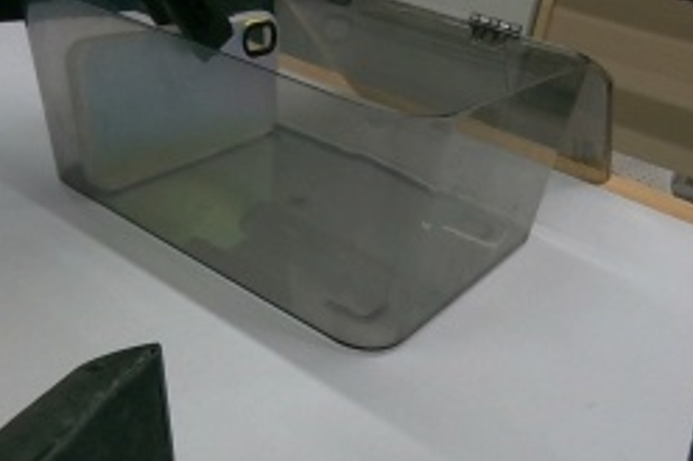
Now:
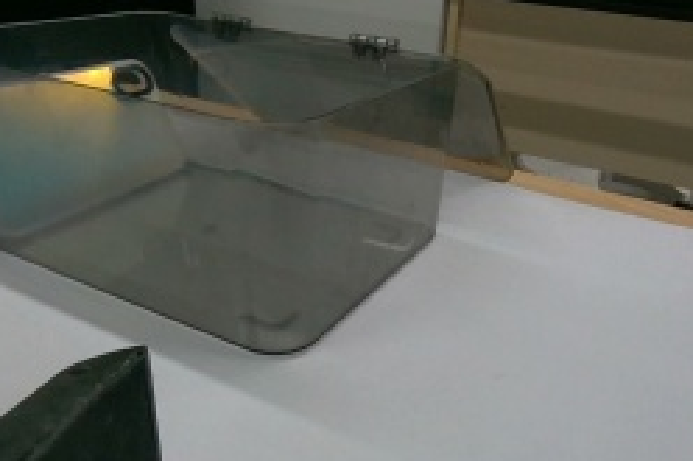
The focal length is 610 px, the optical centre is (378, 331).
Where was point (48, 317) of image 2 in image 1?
[135, 276]
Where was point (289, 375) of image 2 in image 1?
[374, 372]
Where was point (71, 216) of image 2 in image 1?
[169, 176]
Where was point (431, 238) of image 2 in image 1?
[525, 240]
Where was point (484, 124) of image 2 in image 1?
[595, 124]
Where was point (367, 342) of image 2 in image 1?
[455, 346]
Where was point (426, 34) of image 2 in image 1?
[521, 9]
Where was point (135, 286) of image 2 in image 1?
[225, 256]
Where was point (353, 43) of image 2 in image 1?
[473, 24]
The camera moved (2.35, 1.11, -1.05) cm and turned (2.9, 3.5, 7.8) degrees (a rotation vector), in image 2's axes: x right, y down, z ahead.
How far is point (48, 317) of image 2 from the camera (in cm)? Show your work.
In image 1: (135, 276)
Lens distortion: small
With the camera's turn undone = (135, 276) rotated by (-2.9, -3.5, -7.8) degrees = (88, 343)
Parallax in x = 88 - 48 = 40 px
Pixels from centre = 88 - 378 = -290 px
Depth = (focal length * move right - pixels from centre * move ahead) / parallax = (610 * 2.35 - (-290) * (-1.05)) / 40 = (1433.5 - 304.5) / 40 = 1129 / 40 = 28.2 cm
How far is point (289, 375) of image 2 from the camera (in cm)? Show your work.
In image 1: (374, 372)
Lens distortion: small
With the camera's turn undone = (374, 372) rotated by (-2.9, -3.5, -7.8) degrees = (344, 406)
Parallax in x = 344 - 289 = 55 px
Pixels from centre = 344 - 378 = -34 px
Depth = (focal length * move right - pixels from centre * move ahead) / parallax = (610 * 2.35 - (-34) * (-1.05)) / 55 = (1433.5 - 35.7) / 55 = 1397.8 / 55 = 25.4 cm
